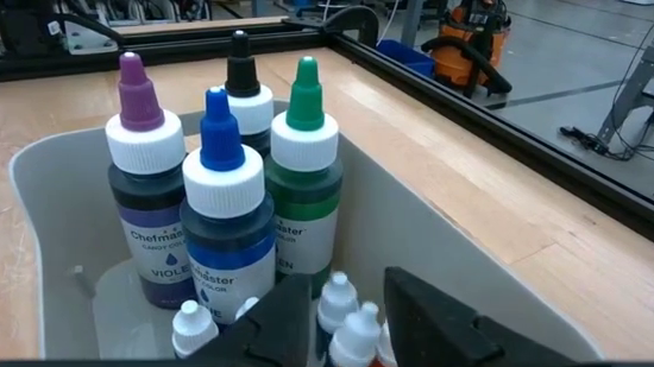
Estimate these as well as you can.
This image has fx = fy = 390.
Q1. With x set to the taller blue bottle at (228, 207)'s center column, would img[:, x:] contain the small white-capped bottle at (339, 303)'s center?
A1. yes

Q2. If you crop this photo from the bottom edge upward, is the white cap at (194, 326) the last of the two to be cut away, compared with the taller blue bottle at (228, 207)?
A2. no

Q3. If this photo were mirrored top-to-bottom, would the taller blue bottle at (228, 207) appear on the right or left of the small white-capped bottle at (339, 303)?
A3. left

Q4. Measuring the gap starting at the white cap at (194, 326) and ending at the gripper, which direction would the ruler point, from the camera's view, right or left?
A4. right

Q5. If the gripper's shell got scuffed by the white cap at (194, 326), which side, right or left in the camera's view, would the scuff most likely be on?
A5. left

